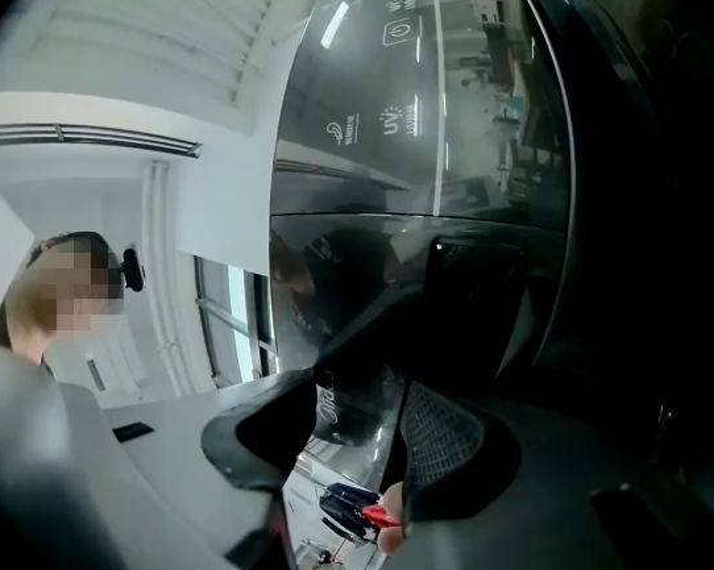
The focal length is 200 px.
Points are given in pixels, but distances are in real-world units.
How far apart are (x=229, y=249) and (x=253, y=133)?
3.538 feet

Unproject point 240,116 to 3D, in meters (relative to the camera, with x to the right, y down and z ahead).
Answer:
(-0.978, -1.386, 1.206)

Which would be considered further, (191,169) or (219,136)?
(191,169)

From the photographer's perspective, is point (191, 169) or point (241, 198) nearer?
point (241, 198)

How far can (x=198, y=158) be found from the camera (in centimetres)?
186.4

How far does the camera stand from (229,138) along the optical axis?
1.331 meters

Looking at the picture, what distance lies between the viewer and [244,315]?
2.362 metres

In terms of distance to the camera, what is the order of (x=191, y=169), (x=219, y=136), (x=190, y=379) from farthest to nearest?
(x=190, y=379) > (x=191, y=169) > (x=219, y=136)

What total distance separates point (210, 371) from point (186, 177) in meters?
3.572

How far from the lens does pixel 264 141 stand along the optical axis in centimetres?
130.1

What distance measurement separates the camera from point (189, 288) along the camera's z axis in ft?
9.496

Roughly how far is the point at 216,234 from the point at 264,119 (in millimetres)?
1228

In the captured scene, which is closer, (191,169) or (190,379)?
(191,169)

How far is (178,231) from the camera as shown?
2.446 m

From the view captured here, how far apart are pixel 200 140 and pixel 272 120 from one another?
2.387ft

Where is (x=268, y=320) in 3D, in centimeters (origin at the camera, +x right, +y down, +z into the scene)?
(-101.5, 41.0, 216.7)

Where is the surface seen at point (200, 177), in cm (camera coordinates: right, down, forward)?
(-188.7, -127.9, 186.0)

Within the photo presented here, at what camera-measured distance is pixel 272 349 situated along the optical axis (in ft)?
7.043

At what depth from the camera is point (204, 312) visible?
304.2 cm

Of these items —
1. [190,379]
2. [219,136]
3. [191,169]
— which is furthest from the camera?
[190,379]

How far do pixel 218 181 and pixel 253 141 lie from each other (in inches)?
25.97

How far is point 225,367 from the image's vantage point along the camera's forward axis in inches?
120.04

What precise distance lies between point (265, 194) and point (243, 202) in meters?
0.315
